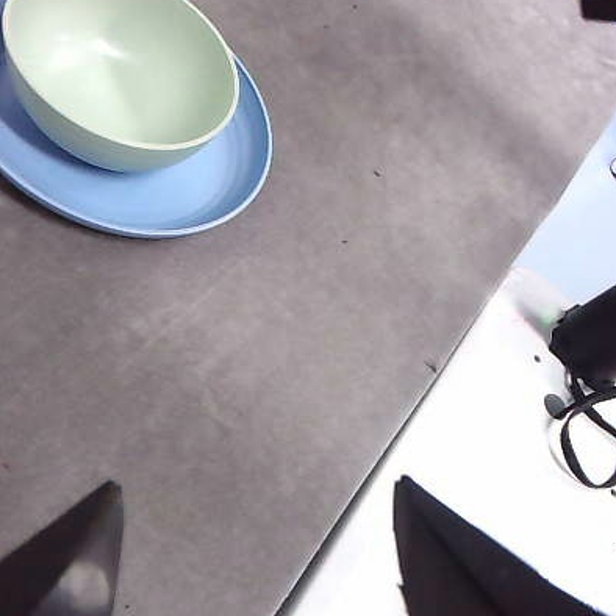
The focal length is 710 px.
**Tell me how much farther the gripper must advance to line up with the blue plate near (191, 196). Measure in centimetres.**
34.9 cm

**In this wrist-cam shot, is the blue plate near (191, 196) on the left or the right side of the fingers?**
left

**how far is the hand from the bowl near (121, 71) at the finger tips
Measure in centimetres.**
41.0 cm

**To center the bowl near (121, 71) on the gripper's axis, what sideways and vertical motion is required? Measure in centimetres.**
left 9.3 cm, up 6.6 cm

